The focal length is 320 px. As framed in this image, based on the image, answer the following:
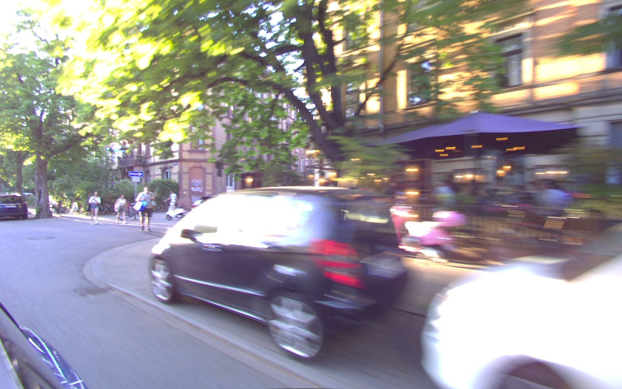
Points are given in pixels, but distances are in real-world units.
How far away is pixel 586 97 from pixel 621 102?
0.90 metres

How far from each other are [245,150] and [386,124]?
6.88 meters

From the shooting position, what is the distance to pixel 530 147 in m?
10.5

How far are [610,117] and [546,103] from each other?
178 cm

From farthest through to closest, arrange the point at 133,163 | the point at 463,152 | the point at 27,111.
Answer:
the point at 133,163 > the point at 27,111 > the point at 463,152

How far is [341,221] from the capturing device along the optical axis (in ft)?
14.4

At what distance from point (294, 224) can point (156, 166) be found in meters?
30.5

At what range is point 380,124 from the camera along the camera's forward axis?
1577cm

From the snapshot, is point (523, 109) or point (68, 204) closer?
point (523, 109)

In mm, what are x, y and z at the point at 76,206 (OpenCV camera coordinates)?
(-17922, 1014, 25264)

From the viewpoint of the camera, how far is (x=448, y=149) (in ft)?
39.0

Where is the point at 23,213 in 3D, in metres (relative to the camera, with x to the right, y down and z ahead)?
(-17.98, 1.26, 20.58)

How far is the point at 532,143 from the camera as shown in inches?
401

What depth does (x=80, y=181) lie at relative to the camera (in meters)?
27.2

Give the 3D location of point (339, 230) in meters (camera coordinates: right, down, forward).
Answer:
(0.45, 0.49, 4.37)

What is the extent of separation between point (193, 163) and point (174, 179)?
7.78 ft

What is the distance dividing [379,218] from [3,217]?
25.6 m

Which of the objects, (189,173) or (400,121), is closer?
(400,121)

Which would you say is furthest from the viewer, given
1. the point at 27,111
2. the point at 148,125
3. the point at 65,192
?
the point at 65,192

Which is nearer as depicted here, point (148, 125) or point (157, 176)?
point (148, 125)

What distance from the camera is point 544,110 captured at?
11.6 m

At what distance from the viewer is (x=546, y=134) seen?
927 centimetres

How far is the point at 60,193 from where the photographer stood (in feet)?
91.6
